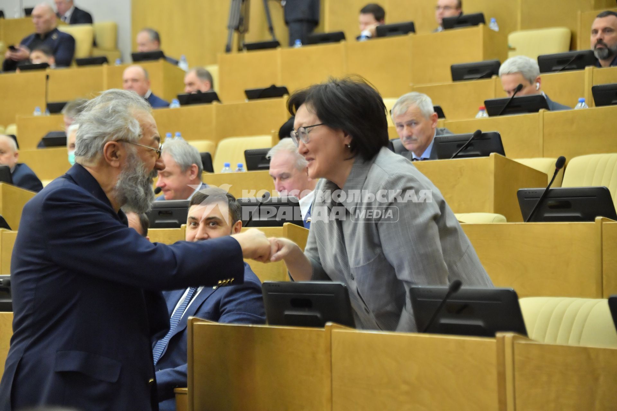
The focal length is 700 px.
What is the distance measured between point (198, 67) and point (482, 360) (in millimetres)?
5218

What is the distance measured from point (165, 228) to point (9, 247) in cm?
68

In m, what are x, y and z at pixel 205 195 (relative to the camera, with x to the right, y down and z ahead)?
(-0.37, -0.04, 2.50)

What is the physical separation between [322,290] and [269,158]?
2576 millimetres

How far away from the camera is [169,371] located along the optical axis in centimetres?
194

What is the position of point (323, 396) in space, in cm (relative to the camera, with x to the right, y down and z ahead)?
(3, 41, 149)

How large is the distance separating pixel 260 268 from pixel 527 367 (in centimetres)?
148

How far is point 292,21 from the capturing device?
7762 millimetres

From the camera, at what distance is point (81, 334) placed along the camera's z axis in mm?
1437

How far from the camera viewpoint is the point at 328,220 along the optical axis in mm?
1833

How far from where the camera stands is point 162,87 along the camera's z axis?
6.58 meters

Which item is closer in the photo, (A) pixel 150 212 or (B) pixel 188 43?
(A) pixel 150 212

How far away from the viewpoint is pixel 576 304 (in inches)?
80.3

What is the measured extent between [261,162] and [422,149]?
0.95m

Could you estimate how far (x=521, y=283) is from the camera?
9.02 ft

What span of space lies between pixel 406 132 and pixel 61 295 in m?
2.93

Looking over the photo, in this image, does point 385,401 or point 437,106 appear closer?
point 385,401

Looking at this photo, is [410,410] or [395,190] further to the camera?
[395,190]

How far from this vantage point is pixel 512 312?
1373 millimetres

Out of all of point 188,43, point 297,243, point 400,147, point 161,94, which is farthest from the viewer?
point 188,43

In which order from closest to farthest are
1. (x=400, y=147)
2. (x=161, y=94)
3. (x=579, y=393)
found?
(x=579, y=393) < (x=400, y=147) < (x=161, y=94)

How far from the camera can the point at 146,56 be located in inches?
263

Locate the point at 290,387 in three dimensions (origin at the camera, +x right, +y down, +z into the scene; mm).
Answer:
(-39, 400, 1543)
